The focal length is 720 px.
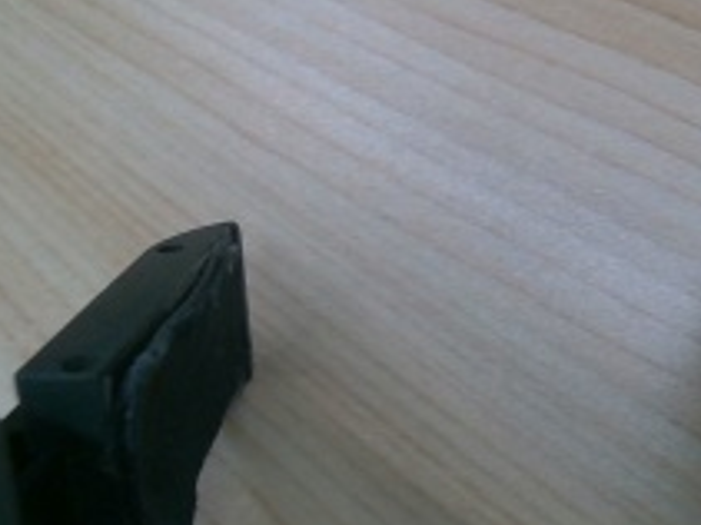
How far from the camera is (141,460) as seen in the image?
6.5cm

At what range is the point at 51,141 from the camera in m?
0.13

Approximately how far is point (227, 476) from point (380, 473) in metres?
0.02

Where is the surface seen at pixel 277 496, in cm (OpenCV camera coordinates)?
(-0.9, 3.2, 10.3)

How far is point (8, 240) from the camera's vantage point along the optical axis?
0.396 feet

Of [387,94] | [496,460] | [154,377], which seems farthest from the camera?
[387,94]

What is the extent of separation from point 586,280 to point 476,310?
0.02 m

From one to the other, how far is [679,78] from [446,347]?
0.205 feet

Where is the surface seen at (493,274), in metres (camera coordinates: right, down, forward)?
(0.022, 0.002, 0.109)

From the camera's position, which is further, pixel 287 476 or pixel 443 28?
pixel 443 28

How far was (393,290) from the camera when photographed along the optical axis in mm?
110

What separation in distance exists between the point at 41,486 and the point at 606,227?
8.3cm

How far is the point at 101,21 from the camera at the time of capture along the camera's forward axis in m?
0.13

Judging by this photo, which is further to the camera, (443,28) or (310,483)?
(443,28)

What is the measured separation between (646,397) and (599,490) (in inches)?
0.58

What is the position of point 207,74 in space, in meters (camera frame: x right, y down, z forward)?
(-0.024, -0.033, 0.128)

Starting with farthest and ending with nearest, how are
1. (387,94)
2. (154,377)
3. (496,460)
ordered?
(387,94) > (496,460) > (154,377)

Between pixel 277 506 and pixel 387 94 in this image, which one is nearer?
pixel 277 506

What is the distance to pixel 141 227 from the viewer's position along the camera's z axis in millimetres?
119

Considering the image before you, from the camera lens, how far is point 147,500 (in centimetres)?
6.6

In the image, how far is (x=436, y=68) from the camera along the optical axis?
12.3 cm

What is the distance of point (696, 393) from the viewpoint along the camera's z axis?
0.328 feet

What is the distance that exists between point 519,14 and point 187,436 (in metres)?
0.09
